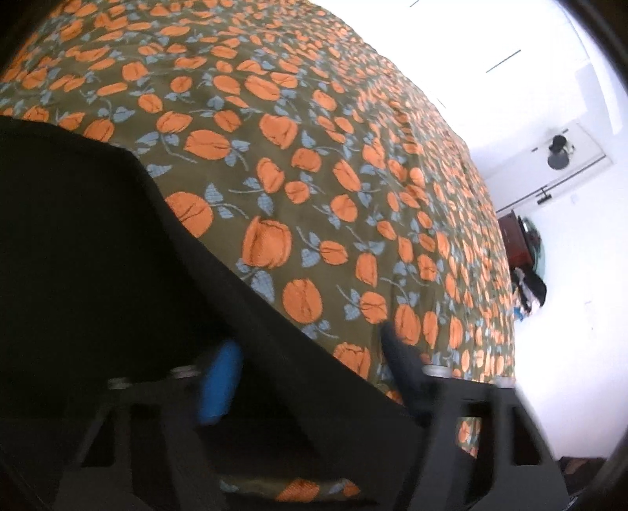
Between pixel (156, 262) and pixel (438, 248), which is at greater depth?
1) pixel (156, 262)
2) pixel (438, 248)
2)
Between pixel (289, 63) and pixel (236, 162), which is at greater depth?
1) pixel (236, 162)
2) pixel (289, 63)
2)
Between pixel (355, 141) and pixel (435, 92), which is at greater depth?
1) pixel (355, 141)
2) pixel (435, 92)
2)
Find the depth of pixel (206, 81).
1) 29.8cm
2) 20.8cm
2)
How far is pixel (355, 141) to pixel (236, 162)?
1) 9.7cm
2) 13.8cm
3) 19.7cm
3)
